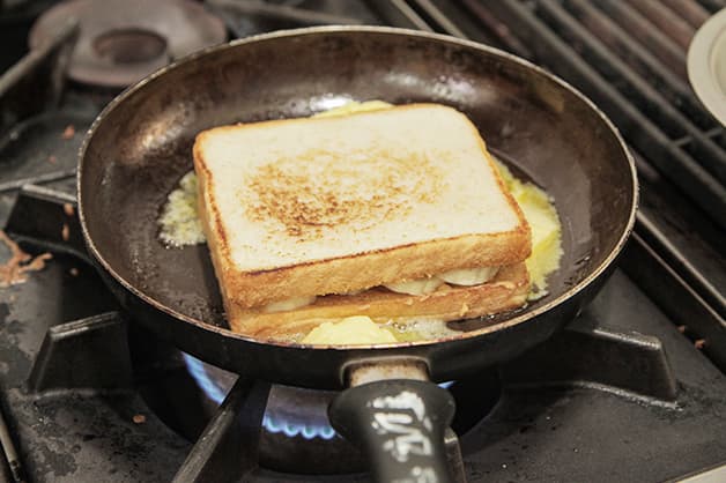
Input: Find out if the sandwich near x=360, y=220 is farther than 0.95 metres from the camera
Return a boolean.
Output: false
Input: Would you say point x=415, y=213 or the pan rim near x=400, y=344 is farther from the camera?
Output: point x=415, y=213
